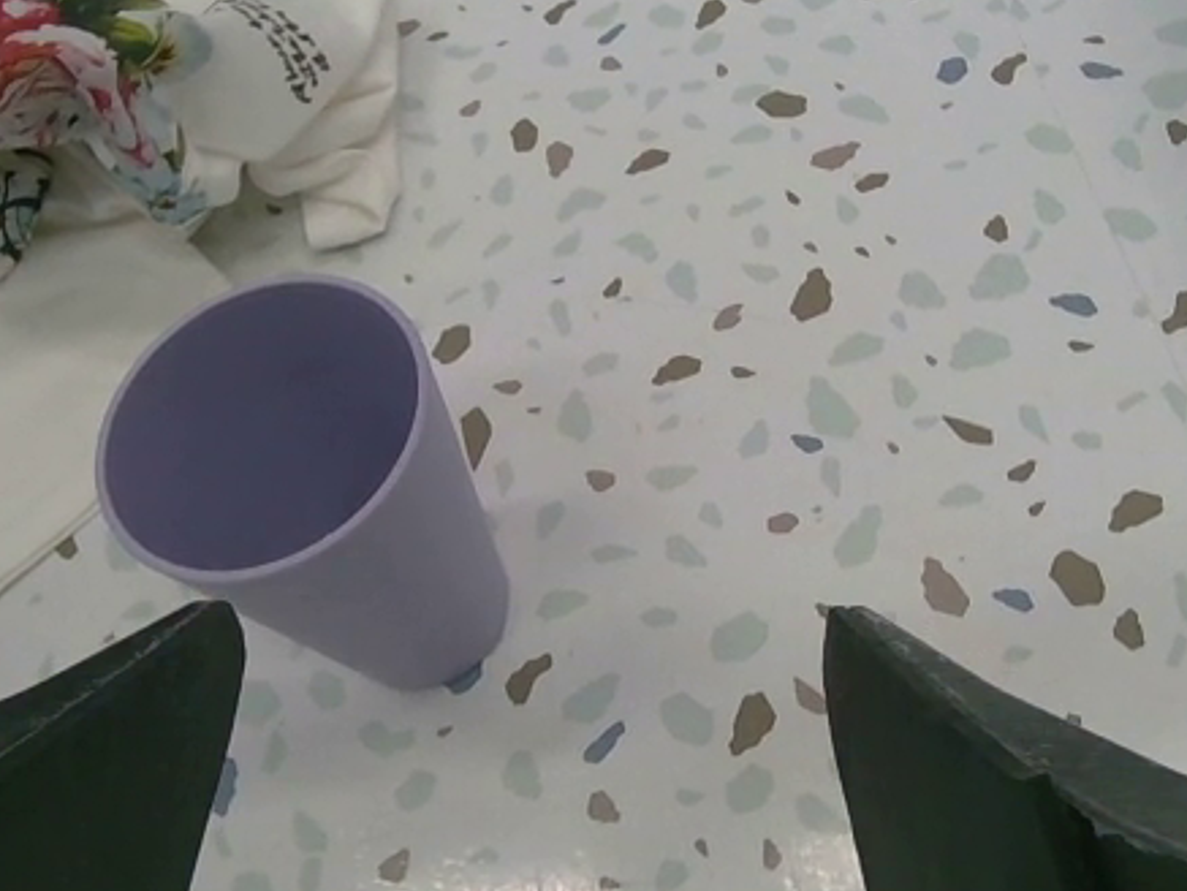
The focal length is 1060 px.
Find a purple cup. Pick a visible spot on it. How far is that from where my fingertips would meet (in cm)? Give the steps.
Where the fingertips would meet: at (528, 637), depth: about 14.8 cm
Purple cup: at (283, 468), depth: about 32.0 cm
Forward = object depth - fingertip depth = 32.0 - 14.8 = 17.2 cm
Right of the fingertips: about -8.4 cm
Down from the fingertips: about -2.2 cm
Total distance = sqrt(forward^2 + right^2 + down^2) = sqrt(17.2^2 + (-8.4)^2 + (-2.2)^2) = 19.3 cm
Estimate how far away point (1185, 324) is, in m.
0.36
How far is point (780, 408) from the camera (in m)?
0.38
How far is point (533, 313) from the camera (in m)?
0.42
